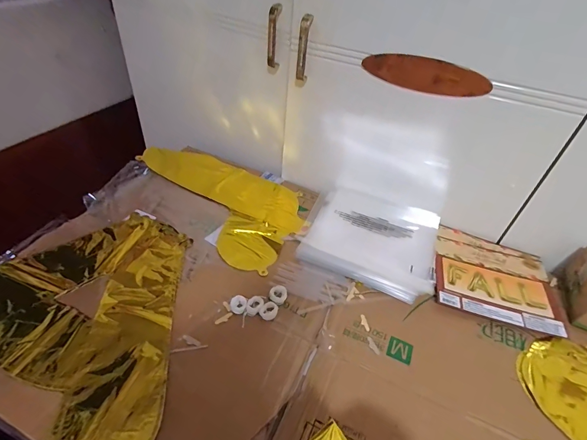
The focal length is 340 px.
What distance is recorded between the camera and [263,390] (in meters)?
0.431

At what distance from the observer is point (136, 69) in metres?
0.910

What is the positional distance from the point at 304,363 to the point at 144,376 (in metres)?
0.202

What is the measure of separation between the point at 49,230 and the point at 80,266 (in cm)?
12.2

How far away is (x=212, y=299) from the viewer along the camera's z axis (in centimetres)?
51.0

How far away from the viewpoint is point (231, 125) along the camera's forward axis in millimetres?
818

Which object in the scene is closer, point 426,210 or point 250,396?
point 250,396

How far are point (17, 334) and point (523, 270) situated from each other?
79.1 cm

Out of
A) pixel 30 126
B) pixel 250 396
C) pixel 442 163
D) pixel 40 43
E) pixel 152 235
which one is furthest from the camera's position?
pixel 30 126

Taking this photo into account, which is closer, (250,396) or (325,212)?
(250,396)

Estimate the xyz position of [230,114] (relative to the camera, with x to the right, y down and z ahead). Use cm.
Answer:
(-14.7, -24.6, 80.6)

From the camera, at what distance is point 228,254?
0.578m

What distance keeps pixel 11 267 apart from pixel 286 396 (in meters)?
0.451

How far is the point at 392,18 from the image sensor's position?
650 mm

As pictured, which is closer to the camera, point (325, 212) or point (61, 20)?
point (325, 212)

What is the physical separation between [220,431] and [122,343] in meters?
0.170

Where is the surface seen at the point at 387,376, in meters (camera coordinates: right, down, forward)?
(0.125, 0.209, 0.456)

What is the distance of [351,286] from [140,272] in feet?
1.096

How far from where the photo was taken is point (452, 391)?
0.450m

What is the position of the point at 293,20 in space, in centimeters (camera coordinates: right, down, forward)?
(-0.1, -34.3, 59.0)

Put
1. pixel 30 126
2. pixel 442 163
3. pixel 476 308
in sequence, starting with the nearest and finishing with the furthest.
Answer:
pixel 476 308 < pixel 442 163 < pixel 30 126

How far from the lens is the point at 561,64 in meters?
0.611

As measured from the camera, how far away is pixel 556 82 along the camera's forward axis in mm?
624
